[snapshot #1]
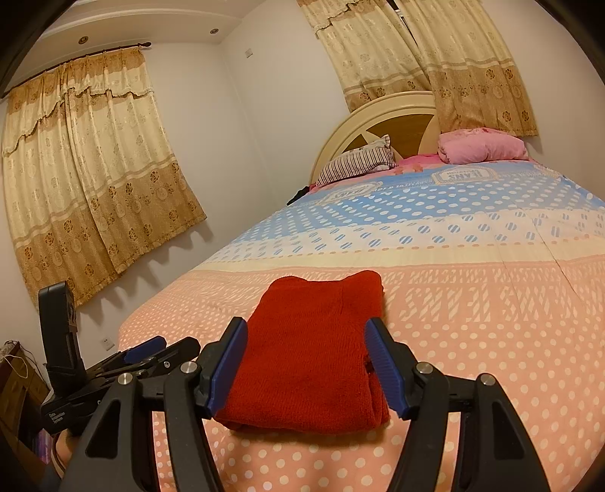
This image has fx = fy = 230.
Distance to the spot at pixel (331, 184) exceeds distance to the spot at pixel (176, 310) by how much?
3.2 ft
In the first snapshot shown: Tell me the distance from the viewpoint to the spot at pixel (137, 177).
4.2 ft
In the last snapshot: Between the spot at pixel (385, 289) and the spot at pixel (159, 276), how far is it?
5.3 ft
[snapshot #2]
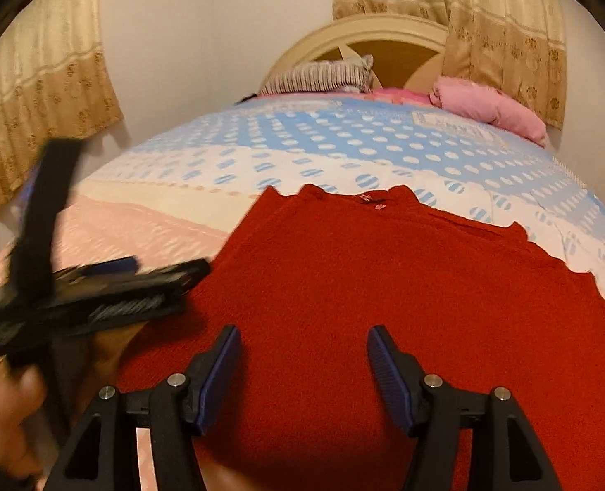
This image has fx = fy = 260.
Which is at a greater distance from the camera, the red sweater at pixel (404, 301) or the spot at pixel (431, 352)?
the red sweater at pixel (404, 301)
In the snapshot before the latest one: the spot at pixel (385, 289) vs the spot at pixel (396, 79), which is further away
the spot at pixel (396, 79)
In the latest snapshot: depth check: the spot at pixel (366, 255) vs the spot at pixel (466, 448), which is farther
the spot at pixel (366, 255)
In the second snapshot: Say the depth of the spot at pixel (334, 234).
0.7 ft
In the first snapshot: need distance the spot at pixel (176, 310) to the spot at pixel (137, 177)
4.4 ft
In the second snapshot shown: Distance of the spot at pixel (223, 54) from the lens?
5.3 ft
